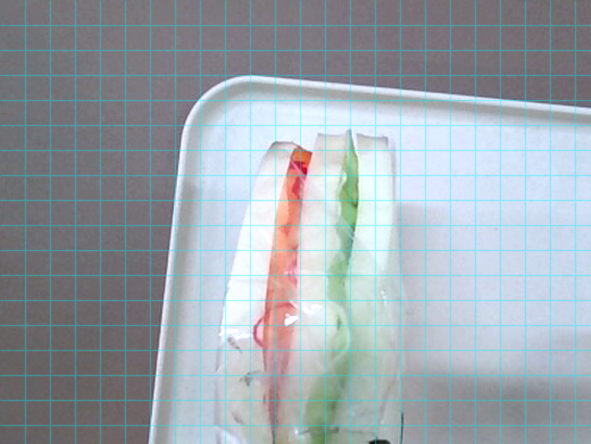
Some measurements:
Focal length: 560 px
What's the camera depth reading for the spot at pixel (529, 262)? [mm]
262 millimetres

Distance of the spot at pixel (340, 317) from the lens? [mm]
130 millimetres

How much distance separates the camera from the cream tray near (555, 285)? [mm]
260 millimetres

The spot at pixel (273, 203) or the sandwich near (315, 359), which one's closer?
The sandwich near (315, 359)

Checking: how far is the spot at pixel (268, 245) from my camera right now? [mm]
143 millimetres

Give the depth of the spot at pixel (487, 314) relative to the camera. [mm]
263 millimetres

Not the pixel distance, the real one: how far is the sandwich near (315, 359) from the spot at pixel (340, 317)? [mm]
12 millimetres

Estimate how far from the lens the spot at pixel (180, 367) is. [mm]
283 millimetres

